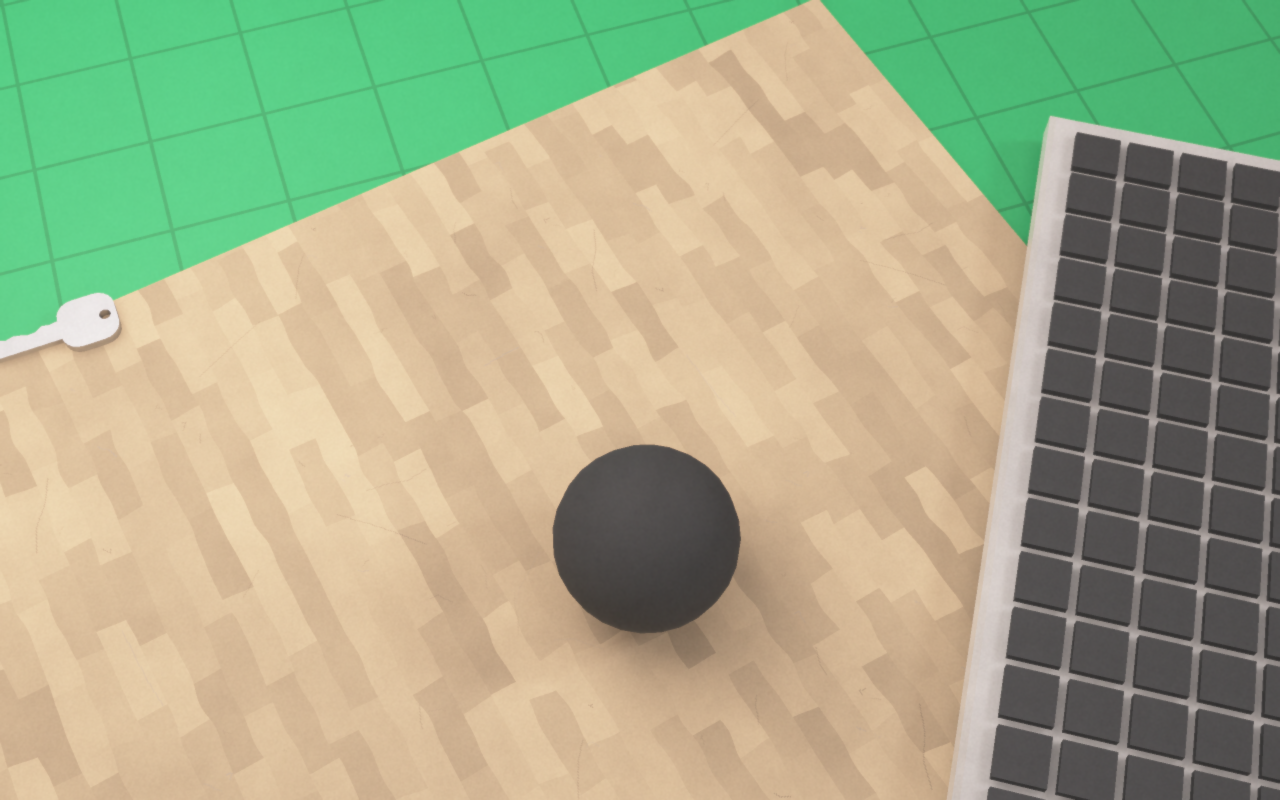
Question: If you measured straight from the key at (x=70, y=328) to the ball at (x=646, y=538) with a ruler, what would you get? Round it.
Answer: approx 23 centimeters

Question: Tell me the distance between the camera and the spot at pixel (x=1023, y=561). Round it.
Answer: Estimated at 49 centimeters.

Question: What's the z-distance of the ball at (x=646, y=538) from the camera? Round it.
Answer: It's 45 centimeters away.

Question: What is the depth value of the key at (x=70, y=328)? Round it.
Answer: It's 54 centimeters away.

